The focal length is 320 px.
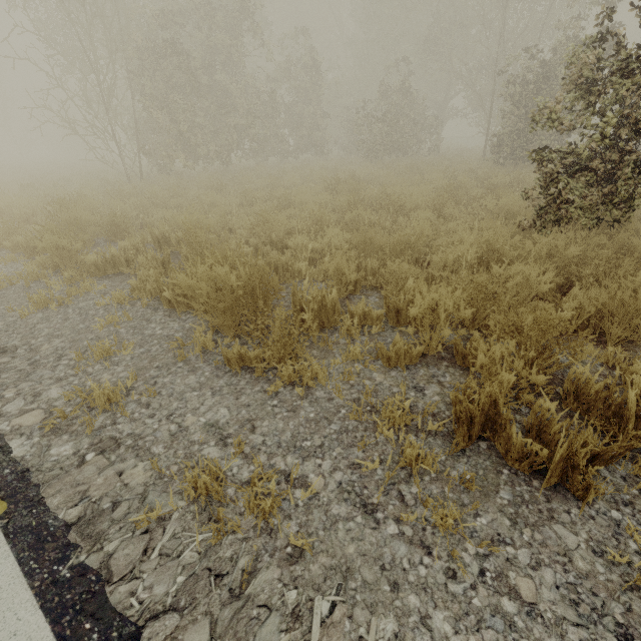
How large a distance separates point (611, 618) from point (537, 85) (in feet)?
48.5

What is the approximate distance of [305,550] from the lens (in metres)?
1.49

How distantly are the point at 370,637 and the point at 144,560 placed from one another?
3.37 feet

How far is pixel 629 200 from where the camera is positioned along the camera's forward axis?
3.76m

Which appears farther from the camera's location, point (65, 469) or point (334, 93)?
point (334, 93)

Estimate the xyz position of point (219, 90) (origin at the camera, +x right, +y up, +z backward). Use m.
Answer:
(-4.29, 9.81, -13.67)

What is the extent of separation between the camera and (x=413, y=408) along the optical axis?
223 centimetres

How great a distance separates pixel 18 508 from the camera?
1608mm

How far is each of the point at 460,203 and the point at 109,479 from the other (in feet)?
27.5

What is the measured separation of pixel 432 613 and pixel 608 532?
954 millimetres

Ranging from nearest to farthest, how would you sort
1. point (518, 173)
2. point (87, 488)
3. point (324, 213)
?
point (87, 488) → point (324, 213) → point (518, 173)

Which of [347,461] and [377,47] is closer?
[347,461]

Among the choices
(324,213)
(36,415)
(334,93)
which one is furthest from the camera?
(334,93)

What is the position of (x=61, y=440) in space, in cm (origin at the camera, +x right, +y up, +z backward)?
(-168, -78, -208)

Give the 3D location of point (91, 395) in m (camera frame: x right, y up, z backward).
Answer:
(-1.69, -0.55, -2.37)

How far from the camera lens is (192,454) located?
1.97m

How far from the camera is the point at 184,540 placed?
1527mm

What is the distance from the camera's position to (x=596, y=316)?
327 cm

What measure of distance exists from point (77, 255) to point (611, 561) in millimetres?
6541

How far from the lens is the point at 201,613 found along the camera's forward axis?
128 centimetres

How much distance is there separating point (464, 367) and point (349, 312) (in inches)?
46.7

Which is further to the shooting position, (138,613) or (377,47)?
(377,47)

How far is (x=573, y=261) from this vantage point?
394 centimetres
